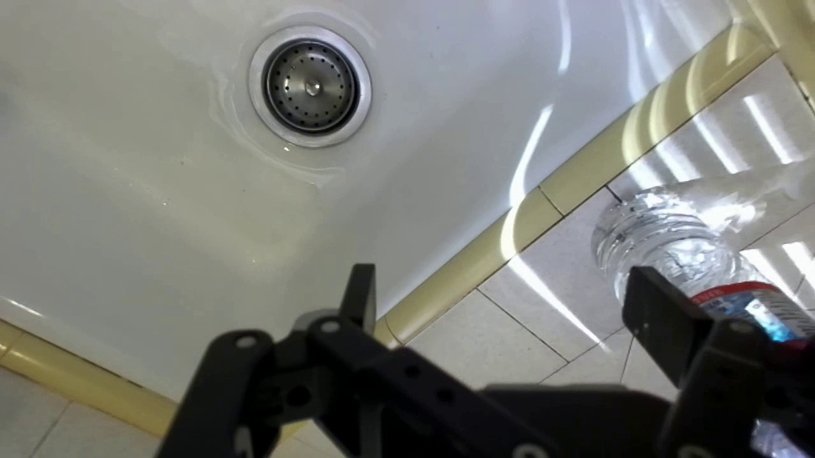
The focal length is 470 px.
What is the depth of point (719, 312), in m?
0.198
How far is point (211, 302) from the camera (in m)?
0.461
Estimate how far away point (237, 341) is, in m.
0.106
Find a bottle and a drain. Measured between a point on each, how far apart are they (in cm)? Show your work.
Bottle: at (652, 233), depth ≈ 25.6 cm
Drain: at (309, 80), depth ≈ 43.7 cm
Offset in the image plane ≈ 26.8 cm
Depth offset = 43.7 - 25.6 = 18.1 cm
Total distance = √(offset in the image plane² + depth offset²) = √(26.8² + 18.1²) = 32.3 cm
